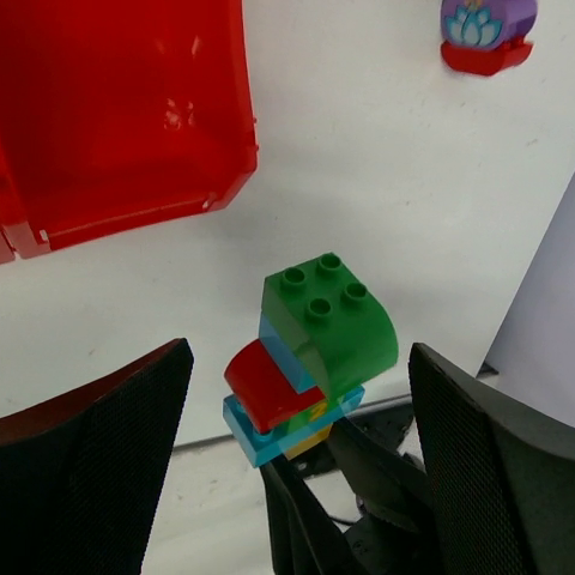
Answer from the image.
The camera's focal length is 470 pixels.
| forward reach from the fingertips to the purple brick | 28 centimetres |
